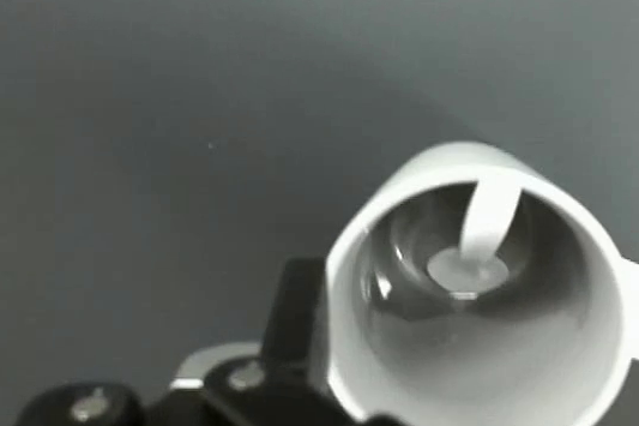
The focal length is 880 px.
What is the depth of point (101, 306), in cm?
37.8
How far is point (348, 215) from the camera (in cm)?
36.2
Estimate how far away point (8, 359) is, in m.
0.39
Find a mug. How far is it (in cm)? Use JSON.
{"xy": [493, 312], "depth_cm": 34.4}
